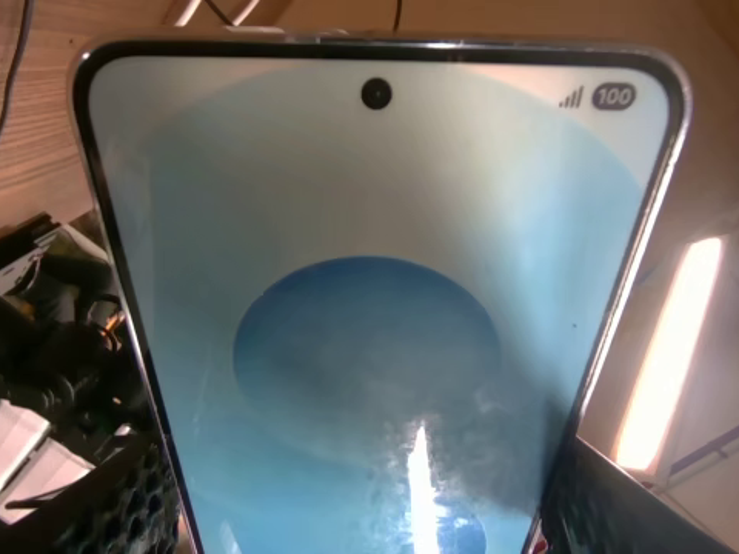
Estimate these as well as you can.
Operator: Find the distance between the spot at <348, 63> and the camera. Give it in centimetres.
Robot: Estimated at 5.7 centimetres.
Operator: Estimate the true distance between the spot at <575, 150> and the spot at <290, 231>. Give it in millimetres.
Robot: Approximately 37 millimetres.
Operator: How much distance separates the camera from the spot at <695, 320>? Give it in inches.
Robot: Approximately 71.9 inches.
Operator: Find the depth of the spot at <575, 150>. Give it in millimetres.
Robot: About 61 millimetres.
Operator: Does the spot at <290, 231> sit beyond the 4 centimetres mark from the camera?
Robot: yes
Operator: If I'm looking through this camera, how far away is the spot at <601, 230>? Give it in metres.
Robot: Depth: 0.066 metres.
